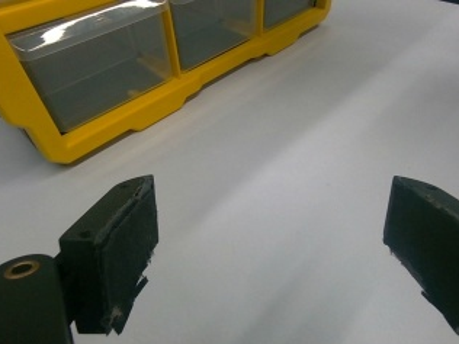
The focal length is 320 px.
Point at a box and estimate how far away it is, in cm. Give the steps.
Pixel: (93, 54)
Edge pixels: (34, 84), (165, 45)
Apparent size = √((165 - 34)² + (84 - 45)²) = 137 px
Actual size ≈ 11.0 cm
Distance = focal length × actual size / apparent size = 320 × 11.0 / 137 = 25.7 cm
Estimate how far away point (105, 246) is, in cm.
6.8
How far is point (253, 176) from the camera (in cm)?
26.0
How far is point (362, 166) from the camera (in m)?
0.267
